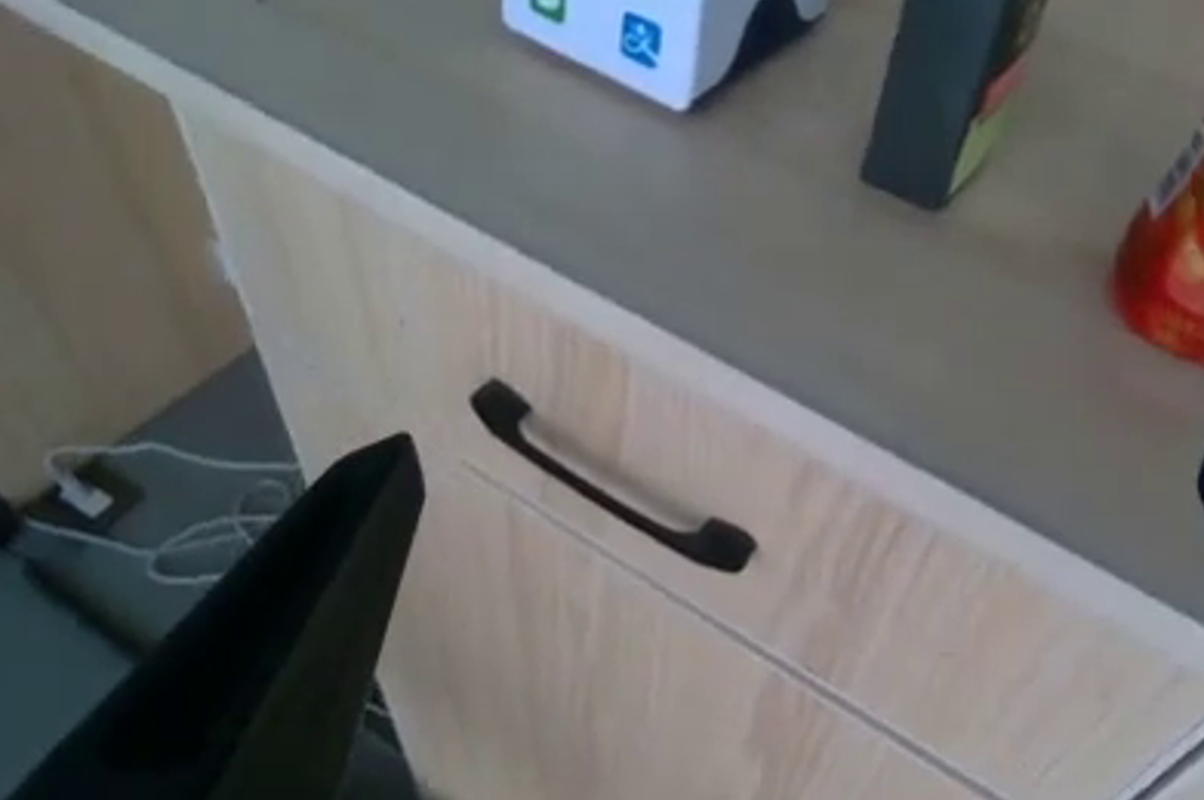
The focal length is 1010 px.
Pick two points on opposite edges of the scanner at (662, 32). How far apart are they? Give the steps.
Actual size ≈ 11.5 cm
Endpoints: (515, 32), (799, 32)
Size in the image = 799 − 515 = 284 px
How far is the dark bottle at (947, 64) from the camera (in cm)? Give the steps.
Actual size ≈ 4.2 cm
Endpoints: (894, 47), (1008, 85)
Size in the image = √((1008 − 894)² + (85 − 47)²) = 120 px
Depth = focal length × actual size ÷ size in the image = 1010 × 4.2 ÷ 120 = 35.4 cm
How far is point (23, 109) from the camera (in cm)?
106.2
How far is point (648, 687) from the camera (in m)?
0.533
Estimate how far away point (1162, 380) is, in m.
0.334
